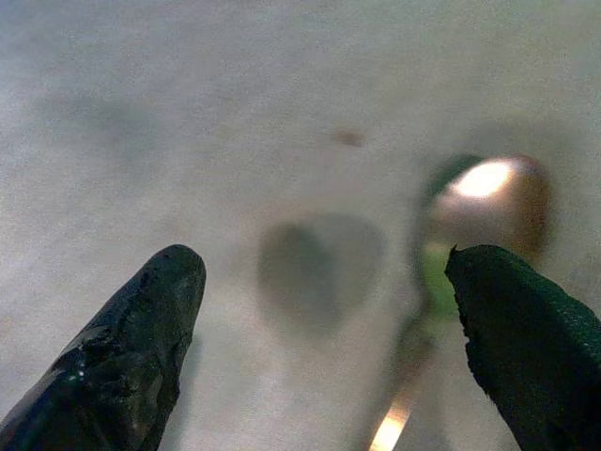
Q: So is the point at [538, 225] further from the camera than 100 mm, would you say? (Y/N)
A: Y
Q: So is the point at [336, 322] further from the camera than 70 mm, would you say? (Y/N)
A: Y
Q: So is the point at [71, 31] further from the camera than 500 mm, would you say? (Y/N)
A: N
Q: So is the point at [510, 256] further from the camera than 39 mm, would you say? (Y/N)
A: Y
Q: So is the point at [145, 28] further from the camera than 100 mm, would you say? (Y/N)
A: Y
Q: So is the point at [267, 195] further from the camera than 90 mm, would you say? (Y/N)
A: Y
